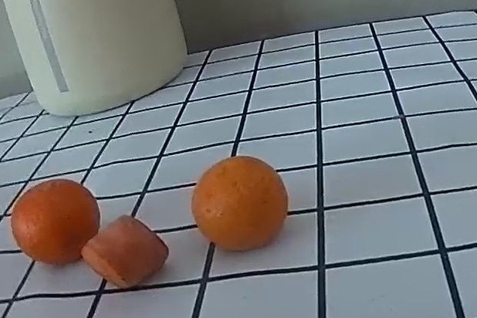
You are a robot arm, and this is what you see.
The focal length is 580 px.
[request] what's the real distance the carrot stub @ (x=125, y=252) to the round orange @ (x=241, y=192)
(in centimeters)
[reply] 5.1
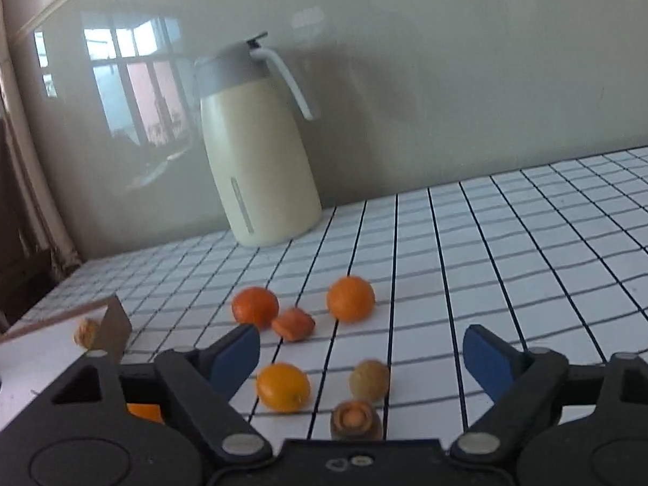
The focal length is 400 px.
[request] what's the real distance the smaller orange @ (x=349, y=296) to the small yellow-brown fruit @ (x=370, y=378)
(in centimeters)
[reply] 9.4
